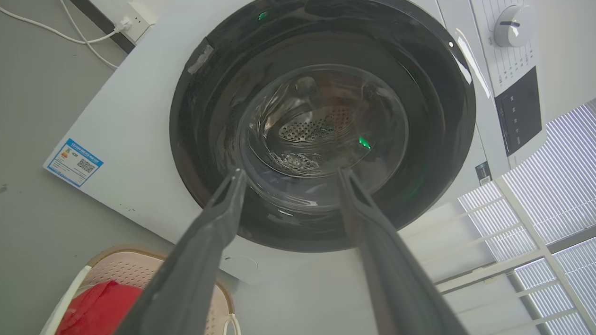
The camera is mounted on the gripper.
Quick one: depth of the surface at x=61, y=256, in inches? Leave out the unit.
Answer:
16.6
Quick one: depth of the surface at x=114, y=306, in inches? Leave out the unit.
Answer:
16.1
Quick one: depth of the surface at x=337, y=325, in inches? Leave out the unit.
Answer:
42.6
Quick one: depth of the surface at x=195, y=78, in inches? Leave out the unit.
Answer:
12.6
Quick one: depth of the surface at x=136, y=128, in inches? Leave out the unit.
Answer:
15.7
Quick one: depth of the surface at x=387, y=56, in inches? Leave out the unit.
Answer:
12.7
Quick one: depth of the surface at x=176, y=202, in inches? Leave out the unit.
Answer:
20.1
